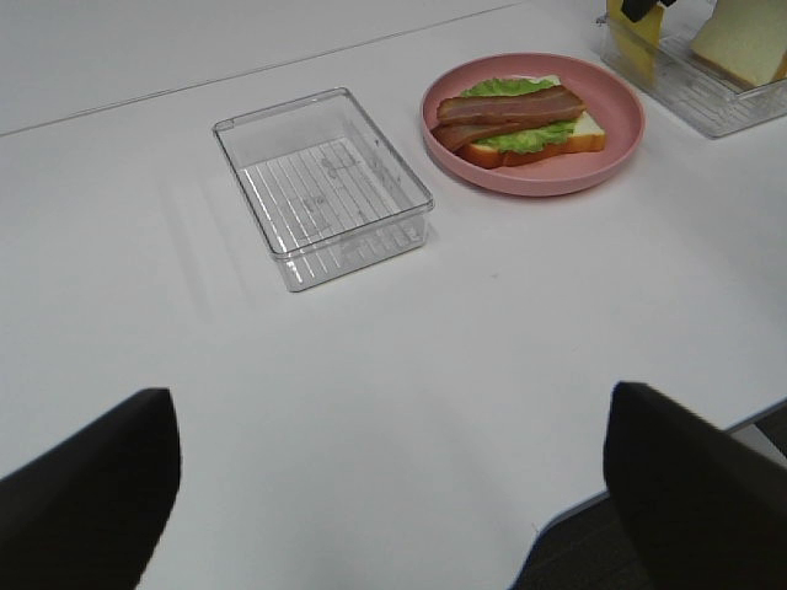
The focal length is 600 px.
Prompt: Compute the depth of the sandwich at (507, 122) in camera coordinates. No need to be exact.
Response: 56cm

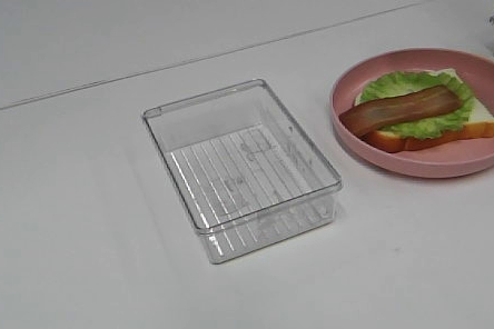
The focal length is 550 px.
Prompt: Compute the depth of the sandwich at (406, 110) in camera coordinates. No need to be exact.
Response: 56cm

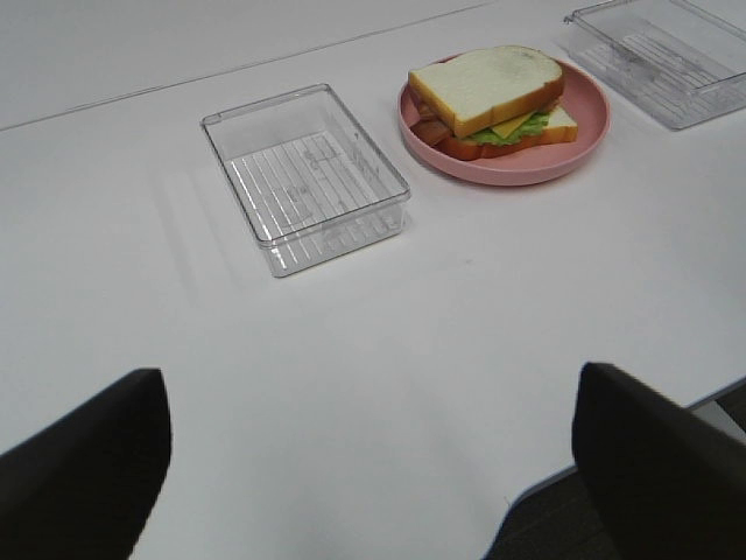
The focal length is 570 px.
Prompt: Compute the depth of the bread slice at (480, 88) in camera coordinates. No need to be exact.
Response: 55cm

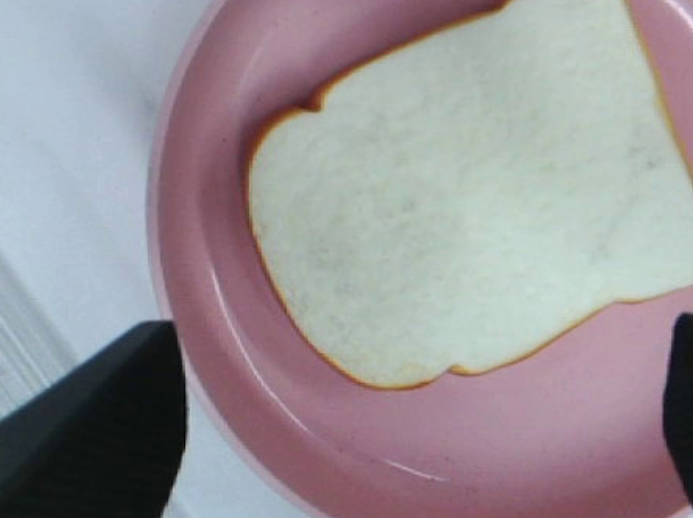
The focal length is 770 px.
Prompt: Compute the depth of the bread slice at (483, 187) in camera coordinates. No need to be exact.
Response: 22cm

